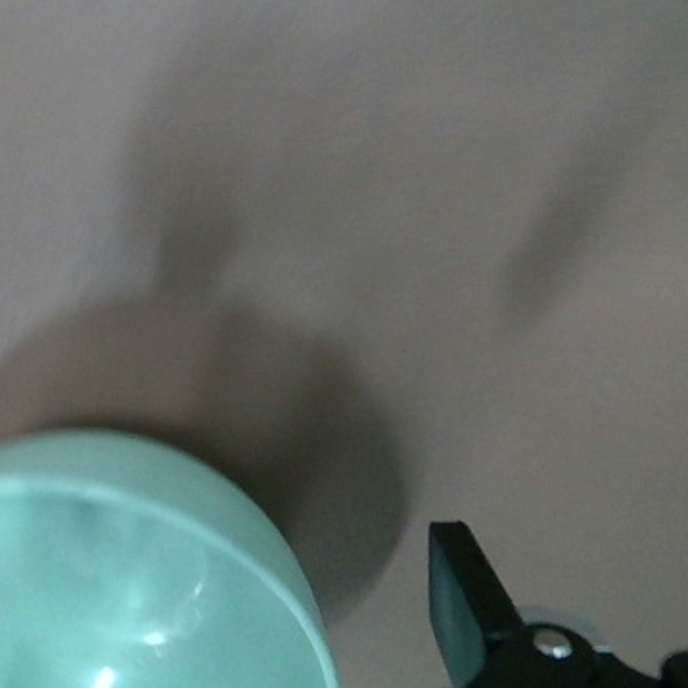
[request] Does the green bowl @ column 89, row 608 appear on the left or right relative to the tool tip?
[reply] left
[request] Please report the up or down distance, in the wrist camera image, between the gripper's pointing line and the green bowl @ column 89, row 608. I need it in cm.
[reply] down by 5.7
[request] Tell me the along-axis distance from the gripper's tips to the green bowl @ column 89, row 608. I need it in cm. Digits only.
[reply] 6.3
